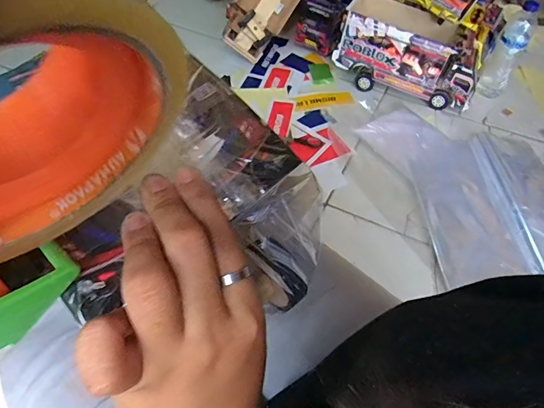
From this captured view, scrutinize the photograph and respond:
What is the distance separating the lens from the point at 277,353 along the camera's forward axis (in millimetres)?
428

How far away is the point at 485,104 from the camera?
3.135 feet

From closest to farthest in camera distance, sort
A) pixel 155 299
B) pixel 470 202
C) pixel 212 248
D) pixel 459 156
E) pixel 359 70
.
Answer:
pixel 155 299, pixel 212 248, pixel 470 202, pixel 459 156, pixel 359 70

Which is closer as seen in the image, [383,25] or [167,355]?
[167,355]

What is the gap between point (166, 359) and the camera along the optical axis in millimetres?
156

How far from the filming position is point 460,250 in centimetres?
68.1

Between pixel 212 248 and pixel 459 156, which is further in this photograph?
pixel 459 156

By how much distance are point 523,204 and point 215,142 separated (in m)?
0.728

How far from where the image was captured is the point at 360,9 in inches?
37.35

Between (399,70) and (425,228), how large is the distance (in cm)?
37.6

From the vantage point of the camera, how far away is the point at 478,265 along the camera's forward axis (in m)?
0.650

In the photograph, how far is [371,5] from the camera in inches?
36.20

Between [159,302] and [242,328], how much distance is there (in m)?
0.041

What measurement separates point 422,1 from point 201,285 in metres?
0.880

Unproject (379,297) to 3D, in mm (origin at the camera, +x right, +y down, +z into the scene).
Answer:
(135, 118, 494)

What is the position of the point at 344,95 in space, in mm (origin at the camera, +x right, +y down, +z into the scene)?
(178, -267, 957)

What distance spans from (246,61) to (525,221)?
2.356 feet

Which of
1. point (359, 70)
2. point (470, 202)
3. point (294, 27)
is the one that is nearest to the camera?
point (470, 202)

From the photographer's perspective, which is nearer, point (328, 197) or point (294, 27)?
point (328, 197)

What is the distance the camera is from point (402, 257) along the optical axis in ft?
2.307

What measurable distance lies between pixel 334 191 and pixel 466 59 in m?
0.416

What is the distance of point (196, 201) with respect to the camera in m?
0.182

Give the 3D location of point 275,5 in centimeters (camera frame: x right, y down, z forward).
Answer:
(0.8, -49.4, 98.0)
